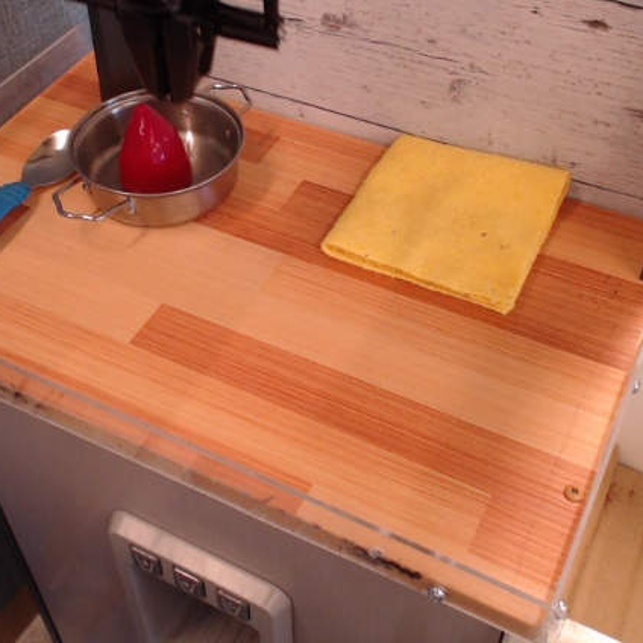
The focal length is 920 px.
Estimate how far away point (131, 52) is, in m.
0.41
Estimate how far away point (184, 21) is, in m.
0.39
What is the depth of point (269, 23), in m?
0.39
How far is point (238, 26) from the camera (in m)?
0.39
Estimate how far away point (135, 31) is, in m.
0.40
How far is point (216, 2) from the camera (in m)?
0.39
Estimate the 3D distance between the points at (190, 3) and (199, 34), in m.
0.01
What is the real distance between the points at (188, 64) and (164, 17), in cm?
2.2
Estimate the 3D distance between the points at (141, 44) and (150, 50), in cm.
0.6
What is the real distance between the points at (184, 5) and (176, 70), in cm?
3.2
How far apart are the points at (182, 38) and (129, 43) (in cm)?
2.8
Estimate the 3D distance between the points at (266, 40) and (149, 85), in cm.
6.6
